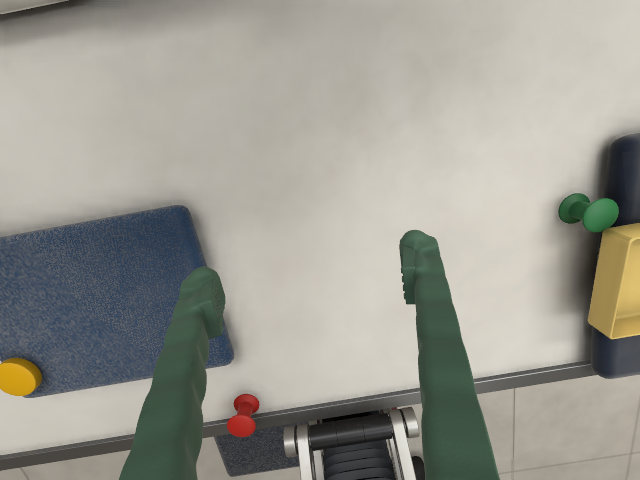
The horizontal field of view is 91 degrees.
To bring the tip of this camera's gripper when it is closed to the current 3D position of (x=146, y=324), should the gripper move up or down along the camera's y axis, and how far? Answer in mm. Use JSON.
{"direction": "down", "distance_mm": 98}

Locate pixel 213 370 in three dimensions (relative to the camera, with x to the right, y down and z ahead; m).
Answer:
(-0.163, 0.200, 0.480)

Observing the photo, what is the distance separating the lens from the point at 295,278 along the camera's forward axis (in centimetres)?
43.7

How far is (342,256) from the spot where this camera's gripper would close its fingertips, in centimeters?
25.8

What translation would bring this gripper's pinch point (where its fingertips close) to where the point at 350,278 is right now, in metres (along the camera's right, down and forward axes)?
(0.048, 0.038, 0.266)

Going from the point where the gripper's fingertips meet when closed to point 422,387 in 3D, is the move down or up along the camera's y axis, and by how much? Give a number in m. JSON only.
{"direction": "down", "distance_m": 0.020}

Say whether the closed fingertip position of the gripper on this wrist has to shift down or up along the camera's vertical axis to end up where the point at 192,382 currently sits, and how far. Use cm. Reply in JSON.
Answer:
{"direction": "down", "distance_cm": 2.7}

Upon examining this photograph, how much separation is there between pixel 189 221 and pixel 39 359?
298 mm

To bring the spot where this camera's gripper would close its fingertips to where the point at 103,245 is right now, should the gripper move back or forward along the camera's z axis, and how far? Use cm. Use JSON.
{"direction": "forward", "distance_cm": 21.3}

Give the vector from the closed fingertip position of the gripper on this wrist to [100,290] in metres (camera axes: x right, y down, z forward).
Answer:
(-0.278, 0.049, 0.232)

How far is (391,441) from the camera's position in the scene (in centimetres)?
73.0

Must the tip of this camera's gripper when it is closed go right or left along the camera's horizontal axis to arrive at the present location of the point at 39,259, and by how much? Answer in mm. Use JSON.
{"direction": "left", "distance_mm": 343}

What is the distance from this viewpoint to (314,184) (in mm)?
398

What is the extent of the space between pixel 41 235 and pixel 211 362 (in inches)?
10.45

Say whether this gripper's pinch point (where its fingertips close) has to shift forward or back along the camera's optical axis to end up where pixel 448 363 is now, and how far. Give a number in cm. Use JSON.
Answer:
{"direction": "back", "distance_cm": 9.5}

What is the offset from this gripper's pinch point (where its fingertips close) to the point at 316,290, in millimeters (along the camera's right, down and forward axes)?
(0, 56, 271)

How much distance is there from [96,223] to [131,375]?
0.22 metres

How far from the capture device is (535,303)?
1.505 feet

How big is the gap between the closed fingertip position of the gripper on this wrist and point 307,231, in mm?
245

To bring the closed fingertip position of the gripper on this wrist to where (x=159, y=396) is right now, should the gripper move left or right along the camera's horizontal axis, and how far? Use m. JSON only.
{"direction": "left", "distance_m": 0.038}
